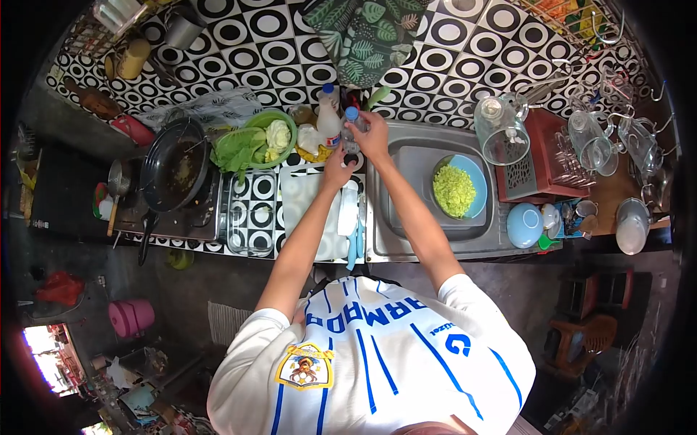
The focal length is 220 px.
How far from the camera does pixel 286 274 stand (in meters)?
0.383

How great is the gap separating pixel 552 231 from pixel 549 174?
0.441 m

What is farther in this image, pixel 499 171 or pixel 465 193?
pixel 499 171

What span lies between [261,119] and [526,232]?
1086 millimetres

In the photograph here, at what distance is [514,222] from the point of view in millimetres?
697

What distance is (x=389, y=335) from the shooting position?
0.943 ft

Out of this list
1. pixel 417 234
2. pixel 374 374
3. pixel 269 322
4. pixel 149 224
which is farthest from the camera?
pixel 149 224

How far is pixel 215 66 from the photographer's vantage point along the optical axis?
44.5 centimetres

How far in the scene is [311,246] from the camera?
18.29 inches

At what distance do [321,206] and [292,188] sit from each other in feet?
0.865

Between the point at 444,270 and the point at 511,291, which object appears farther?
the point at 511,291

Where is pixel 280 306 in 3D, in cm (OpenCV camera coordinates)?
(-10.5, 15.0, 31.6)

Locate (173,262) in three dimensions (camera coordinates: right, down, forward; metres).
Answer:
(-1.281, 0.385, 1.248)

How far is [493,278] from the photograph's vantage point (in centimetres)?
154.1

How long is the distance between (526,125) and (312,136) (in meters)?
0.706

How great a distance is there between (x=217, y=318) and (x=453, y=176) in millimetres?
1842

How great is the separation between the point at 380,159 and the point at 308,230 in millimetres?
228

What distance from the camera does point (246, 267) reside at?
1.579 metres

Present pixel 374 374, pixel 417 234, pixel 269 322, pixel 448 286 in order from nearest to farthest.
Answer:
pixel 374 374, pixel 269 322, pixel 448 286, pixel 417 234

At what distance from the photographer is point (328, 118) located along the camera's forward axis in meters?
0.568

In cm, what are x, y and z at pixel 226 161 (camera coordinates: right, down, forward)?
(-35.4, -14.5, 57.9)

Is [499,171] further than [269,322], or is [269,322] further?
[499,171]

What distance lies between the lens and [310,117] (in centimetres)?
69.9
